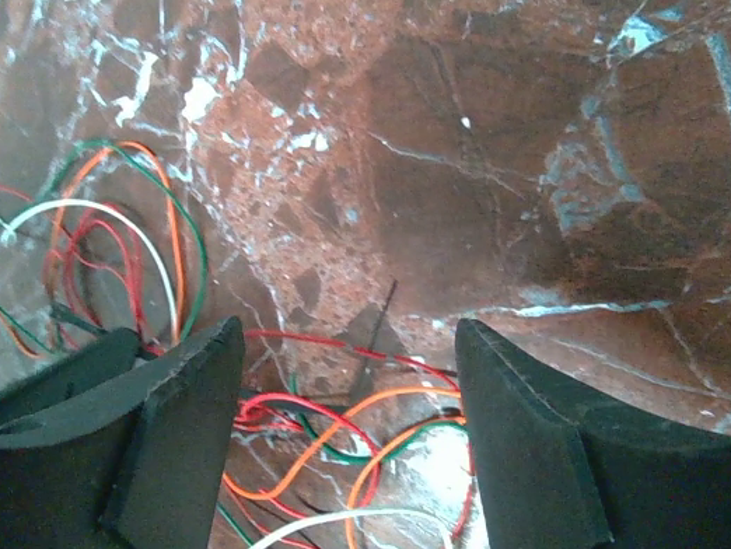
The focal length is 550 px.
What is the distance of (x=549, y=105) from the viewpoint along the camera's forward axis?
6.25 inches

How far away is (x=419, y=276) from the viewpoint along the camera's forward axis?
0.620 ft

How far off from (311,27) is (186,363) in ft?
0.465

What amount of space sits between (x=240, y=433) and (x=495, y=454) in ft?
0.546

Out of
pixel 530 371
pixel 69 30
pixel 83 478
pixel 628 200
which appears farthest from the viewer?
pixel 69 30

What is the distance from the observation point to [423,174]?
18.3 centimetres

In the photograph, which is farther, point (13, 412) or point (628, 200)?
point (13, 412)

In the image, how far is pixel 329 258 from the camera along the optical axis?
208 millimetres

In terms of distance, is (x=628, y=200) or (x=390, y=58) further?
(x=390, y=58)

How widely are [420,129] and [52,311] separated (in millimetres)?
259

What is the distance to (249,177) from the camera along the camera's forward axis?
22.4 cm

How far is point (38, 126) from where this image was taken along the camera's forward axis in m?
0.306

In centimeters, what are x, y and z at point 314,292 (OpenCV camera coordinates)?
(-2.0, 0.7, 21.4)

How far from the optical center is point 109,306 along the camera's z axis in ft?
0.951

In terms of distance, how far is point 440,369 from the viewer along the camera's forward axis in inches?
7.45

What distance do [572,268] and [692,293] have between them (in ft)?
0.102

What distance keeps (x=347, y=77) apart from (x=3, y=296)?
0.296 metres

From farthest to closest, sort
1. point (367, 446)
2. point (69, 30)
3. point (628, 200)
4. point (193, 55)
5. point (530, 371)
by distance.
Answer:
point (69, 30)
point (193, 55)
point (367, 446)
point (628, 200)
point (530, 371)

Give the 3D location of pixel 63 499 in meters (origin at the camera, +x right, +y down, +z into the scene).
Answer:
(-0.036, 0.027, 0.065)

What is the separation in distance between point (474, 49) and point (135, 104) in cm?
17.0

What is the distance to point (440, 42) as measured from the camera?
0.570ft

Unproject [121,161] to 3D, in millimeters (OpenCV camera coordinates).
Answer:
(-122, -56, 269)

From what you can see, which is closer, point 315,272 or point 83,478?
point 83,478
